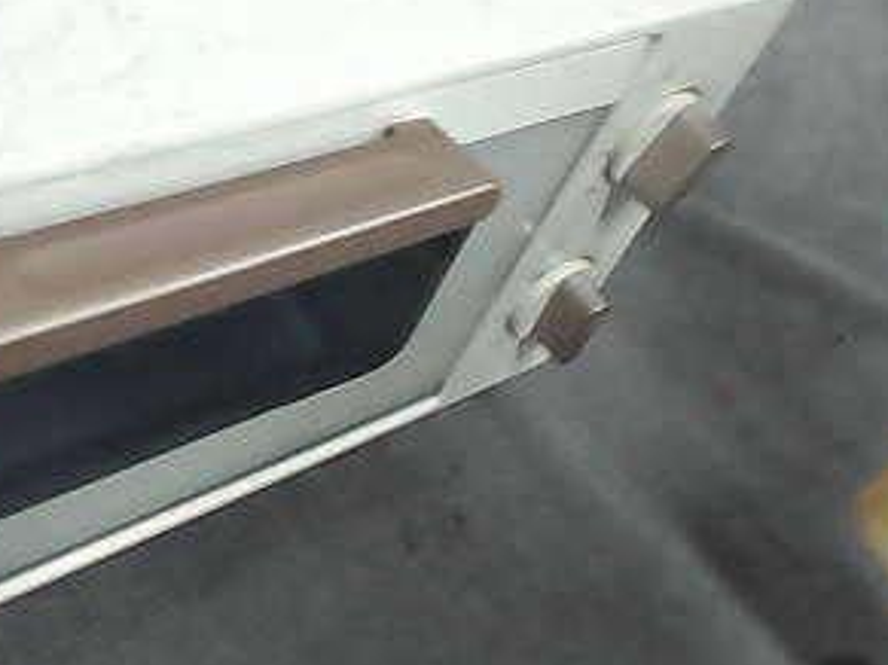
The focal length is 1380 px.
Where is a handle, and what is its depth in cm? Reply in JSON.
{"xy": [4, 309], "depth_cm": 24.2}
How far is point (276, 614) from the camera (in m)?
0.451
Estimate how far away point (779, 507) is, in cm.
57.3
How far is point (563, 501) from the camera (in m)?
0.530
